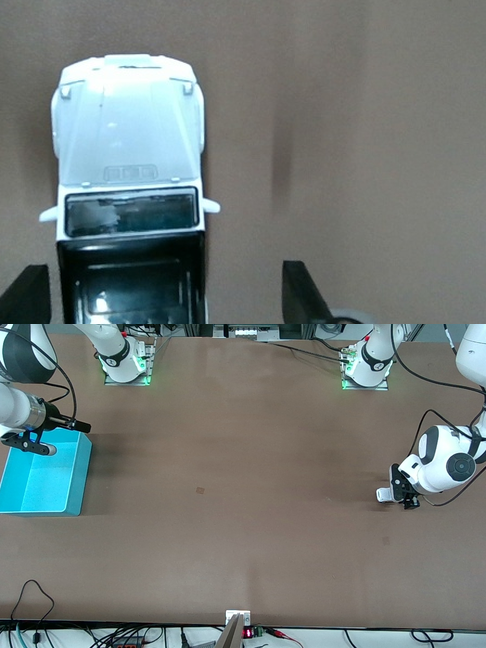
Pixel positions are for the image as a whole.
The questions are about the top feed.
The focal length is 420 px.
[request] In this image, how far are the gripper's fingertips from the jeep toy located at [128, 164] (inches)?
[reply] My estimate: 2.2 in.
